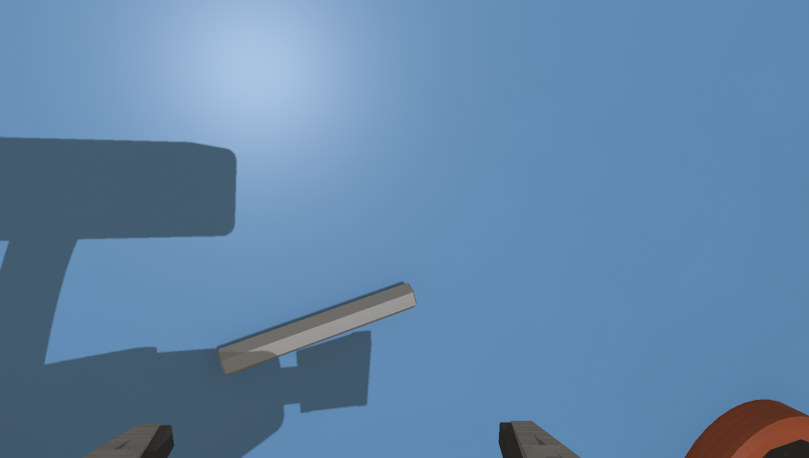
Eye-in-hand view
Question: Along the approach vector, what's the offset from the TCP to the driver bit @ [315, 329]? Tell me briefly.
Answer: About 2.7 in, forward only.

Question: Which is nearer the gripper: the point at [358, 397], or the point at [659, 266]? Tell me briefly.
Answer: Should be the point at [358, 397].

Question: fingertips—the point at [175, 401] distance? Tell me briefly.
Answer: Around 3.5 in, I'd say.

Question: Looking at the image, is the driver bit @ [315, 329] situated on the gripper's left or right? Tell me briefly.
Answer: Should be left.

